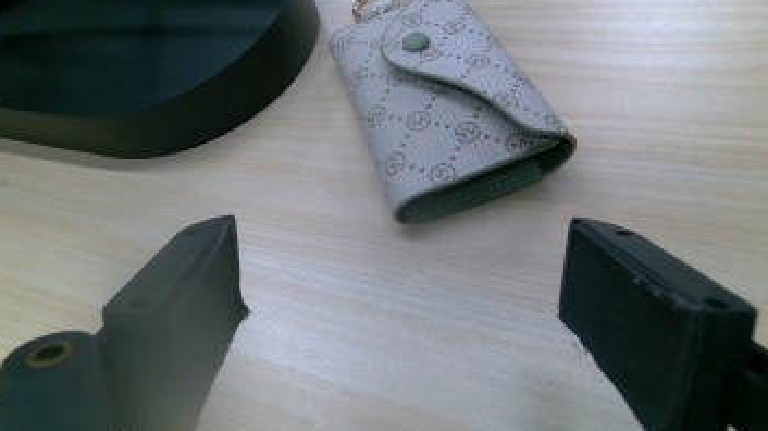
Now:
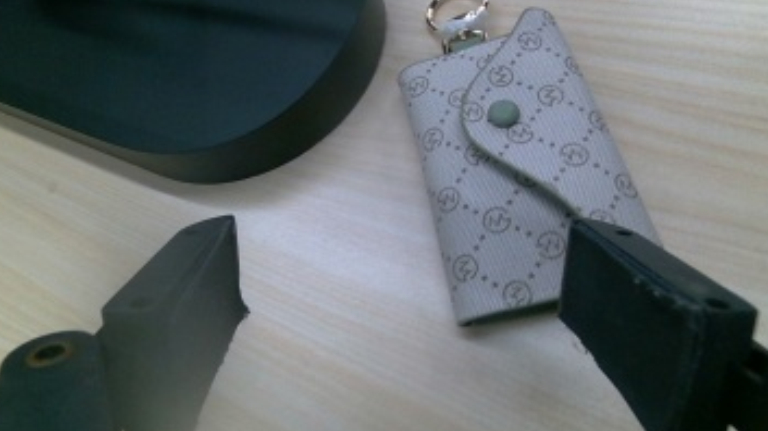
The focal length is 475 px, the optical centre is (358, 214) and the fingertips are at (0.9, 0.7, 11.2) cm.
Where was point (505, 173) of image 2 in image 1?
[423, 87]
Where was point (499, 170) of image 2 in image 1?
[417, 86]
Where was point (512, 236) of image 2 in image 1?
[433, 130]
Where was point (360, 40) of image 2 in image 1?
[293, 18]
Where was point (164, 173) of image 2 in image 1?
[111, 152]
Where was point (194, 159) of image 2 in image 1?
[142, 121]
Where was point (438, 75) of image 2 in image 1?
[362, 32]
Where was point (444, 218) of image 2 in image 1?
[374, 131]
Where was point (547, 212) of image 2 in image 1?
[461, 108]
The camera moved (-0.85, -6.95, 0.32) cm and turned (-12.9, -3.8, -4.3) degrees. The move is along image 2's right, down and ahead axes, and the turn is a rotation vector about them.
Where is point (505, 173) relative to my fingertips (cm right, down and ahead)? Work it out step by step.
Match in image 1: (423, 87)
Lens distortion: small
With the camera's turn undone = (423, 87) rotated by (12.9, 3.8, 4.3) degrees = (478, -32)
Parallax in y = -32 - 173 = -205 px
Pixels from centre = -32 - 214 = -246 px
Depth = (focal length × move down - pixels from centre × move ahead) / parallax = (475 × (-6.95) - (-246) × 0.32) / (-205) = (-3301.25 - (-78.72)) / (-205) = -3222.53 / (-205) = 15.7 cm
Right of the camera = (x - centre x) × depth / focal length = (505 - 358) × 15.7 / 475 = 4.9 cm
Down from the camera = (y - centre y) × depth / focal length = (173 - 214) × 15.7 / 475 = -1.4 cm
From the fingertips = (right, down, depth) - fingertips = (4.9, -1.4, 15.7) - (0.9, 0.7, 11.2) = (4.0, -2.1, 4.5) cm
Between the fingers? no
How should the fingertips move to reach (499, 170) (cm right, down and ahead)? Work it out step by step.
Match in image 1: (417, 86)
Lens distortion: small
With the camera's turn undone = (417, 86) rotated by (12.9, 3.8, 4.3) degrees = (471, -34)
Parallax in y = -34 - 170 = -204 px
Pixels from centre = -34 - 214 = -248 px
Depth = (focal length × move down - pixels from centre × move ahead) / parallax = (475 × (-6.95) - (-248) × 0.32) / (-204) = (-3301.25 - (-79.36)) / (-204) = -3221.89 / (-204) = 15.8 cm
Right of the camera = (x - centre x) × depth / focal length = (499 - 358) × 15.8 / 475 = 4.7 cm
Down from the camera = (y - centre y) × depth / focal length = (170 - 214) × 15.8 / 475 = -1.5 cm
From the fingertips = (right, down, depth) - fingertips = (4.7, -1.5, 15.8) - (0.9, 0.7, 11.2) = (3.8, -2.2, 4.6) cm
Between the fingers? no
